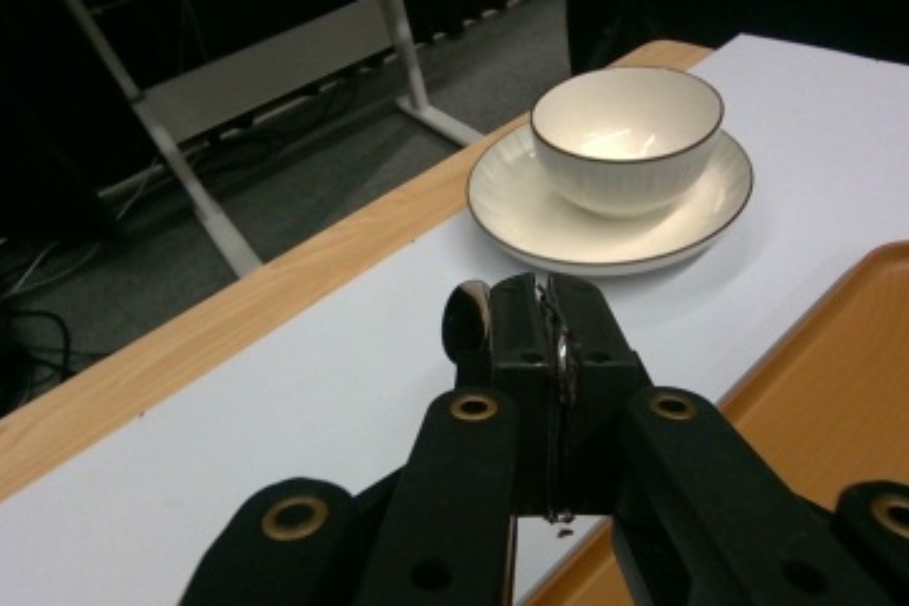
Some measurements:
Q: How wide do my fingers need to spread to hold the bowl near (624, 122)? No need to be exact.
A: roughly 4in
